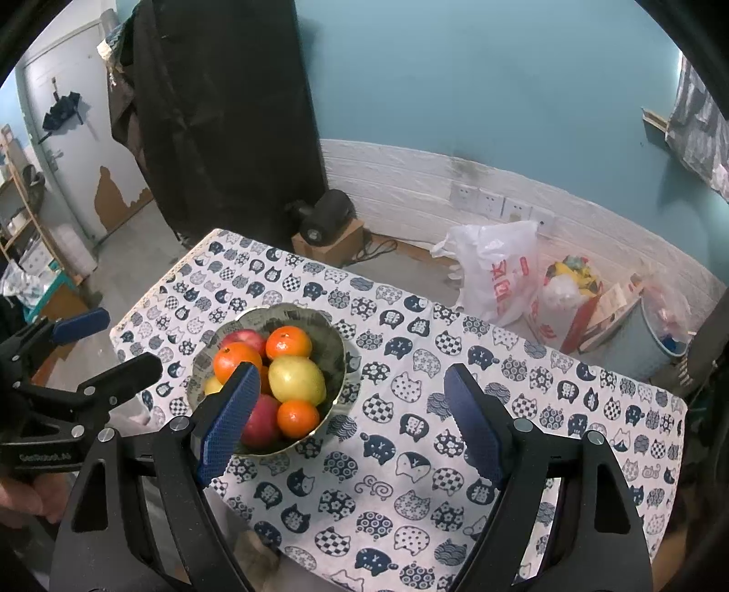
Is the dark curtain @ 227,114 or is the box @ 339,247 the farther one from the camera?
The box
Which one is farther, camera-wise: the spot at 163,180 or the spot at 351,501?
The spot at 163,180
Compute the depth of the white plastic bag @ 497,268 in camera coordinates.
69.5 cm
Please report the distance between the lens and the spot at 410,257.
106.5 cm
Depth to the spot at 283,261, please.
55.0 cm
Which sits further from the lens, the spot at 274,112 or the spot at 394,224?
The spot at 394,224
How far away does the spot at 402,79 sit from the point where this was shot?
61.8 cm
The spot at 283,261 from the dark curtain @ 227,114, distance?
46.8 cm
